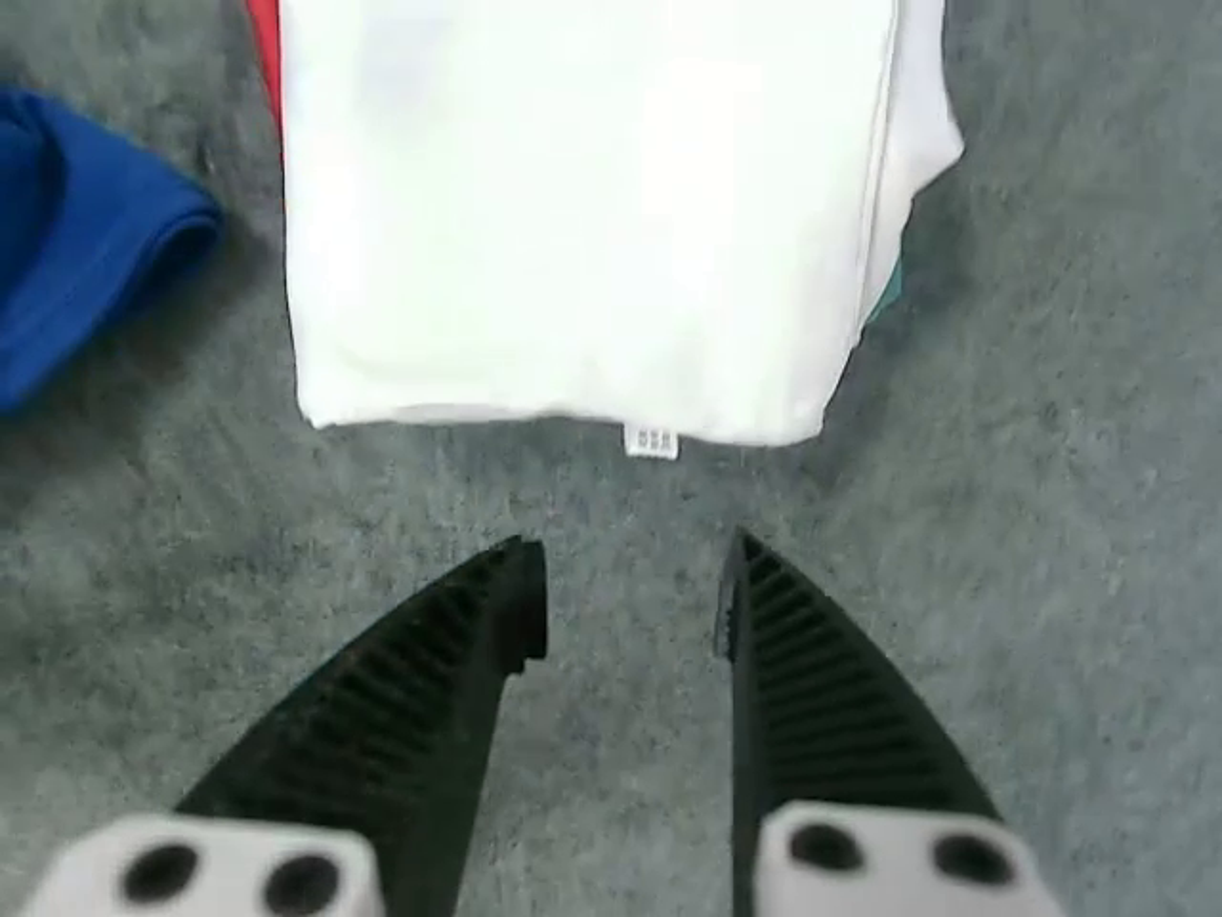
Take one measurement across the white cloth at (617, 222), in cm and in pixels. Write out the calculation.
True size ≈ 15.9 cm
Opposite edges: (289, 222), (904, 222)
Apparent size = 904 − 289 = 615 px
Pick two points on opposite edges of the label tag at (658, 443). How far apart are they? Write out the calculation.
True size ≈ 1.5 cm
Opposite edges: (625, 440), (679, 446)
Apparent size = √((679 − 625)² + (446 − 440)²) = 54 px
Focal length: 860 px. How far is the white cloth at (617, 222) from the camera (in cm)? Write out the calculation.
Depth = focal length × true size / apparent size = 860 × 15.9 / 615 = 22.2 cm
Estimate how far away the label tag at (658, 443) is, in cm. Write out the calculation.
Depth = focal length × true size / apparent size = 860 × 1.5 / 54 = 23.9 cm
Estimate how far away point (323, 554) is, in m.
0.277
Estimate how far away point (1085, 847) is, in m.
0.328
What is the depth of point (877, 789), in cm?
8.4
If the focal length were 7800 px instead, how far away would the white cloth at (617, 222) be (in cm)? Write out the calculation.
Depth = focal length × true size / apparent size = 7800 × 15.9 / 615 = 201.7 cm
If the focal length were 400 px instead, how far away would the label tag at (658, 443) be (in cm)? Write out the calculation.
Depth = focal length × true size / apparent size = 400 × 1.5 / 54 = 11.1 cm
